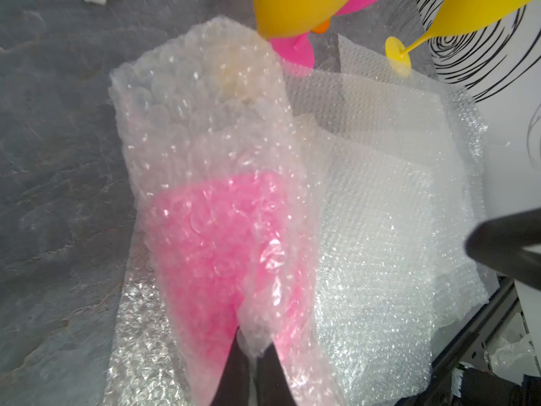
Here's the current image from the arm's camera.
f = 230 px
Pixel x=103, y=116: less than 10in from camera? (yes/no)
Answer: Yes
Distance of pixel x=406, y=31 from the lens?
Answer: 18.6in
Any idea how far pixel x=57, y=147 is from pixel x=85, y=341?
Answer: 5.5in
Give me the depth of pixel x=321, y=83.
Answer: 12.7in
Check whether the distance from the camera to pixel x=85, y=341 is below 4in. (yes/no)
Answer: No
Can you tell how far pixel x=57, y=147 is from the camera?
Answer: 6.3in
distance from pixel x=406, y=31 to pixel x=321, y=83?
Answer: 11.6in
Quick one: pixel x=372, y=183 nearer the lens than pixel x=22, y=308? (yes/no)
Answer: No
